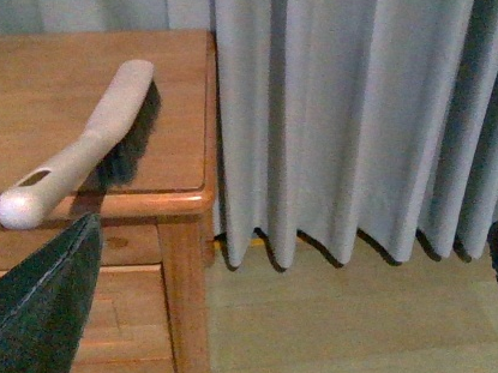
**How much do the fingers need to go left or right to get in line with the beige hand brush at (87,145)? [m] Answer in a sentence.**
The horizontal offset in the image from the tool tip to the beige hand brush at (87,145) is 0.13 meters left.

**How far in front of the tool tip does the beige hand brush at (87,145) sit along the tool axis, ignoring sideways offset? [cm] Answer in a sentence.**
The remaining forward travel before the fingers are even with the beige hand brush at (87,145) is 22 centimeters.

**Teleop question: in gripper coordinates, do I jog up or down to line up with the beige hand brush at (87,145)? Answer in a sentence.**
For pointing at the beige hand brush at (87,145), the required vertical shift in the gripper's own frame is down.

